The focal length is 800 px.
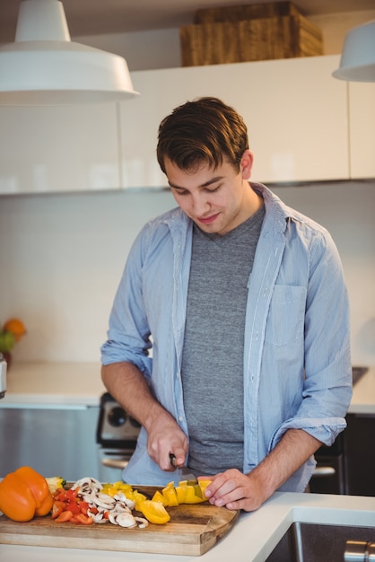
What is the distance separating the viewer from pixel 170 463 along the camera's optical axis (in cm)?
177

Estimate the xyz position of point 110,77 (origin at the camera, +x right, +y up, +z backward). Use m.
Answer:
(-0.15, 0.39, -1.54)

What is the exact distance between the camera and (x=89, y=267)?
11.5 ft

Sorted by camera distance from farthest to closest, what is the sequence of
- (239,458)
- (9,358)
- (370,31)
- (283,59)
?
(9,358)
(283,59)
(239,458)
(370,31)

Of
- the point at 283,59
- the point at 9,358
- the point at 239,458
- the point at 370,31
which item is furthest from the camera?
the point at 9,358

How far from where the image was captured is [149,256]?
2.04 meters

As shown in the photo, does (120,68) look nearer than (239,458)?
Yes

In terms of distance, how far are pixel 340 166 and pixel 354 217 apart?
1.54ft

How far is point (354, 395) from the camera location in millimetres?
2693

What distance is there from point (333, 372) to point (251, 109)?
1.29 metres

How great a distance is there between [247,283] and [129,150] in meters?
1.20

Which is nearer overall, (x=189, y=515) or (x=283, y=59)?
(x=189, y=515)

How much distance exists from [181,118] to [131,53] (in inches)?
63.1

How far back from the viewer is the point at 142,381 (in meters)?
2.02

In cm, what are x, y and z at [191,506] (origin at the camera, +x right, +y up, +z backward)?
(1, -44, -156)

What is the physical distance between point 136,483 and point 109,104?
1534mm

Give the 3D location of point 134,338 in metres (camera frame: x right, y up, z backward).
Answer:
(-0.14, -0.15, -2.08)

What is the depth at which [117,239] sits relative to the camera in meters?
3.45

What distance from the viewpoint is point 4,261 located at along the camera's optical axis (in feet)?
11.8

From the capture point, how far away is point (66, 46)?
152 cm

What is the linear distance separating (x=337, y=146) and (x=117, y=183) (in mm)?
821

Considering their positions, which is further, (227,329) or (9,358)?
(9,358)

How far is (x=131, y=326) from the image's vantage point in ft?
6.82
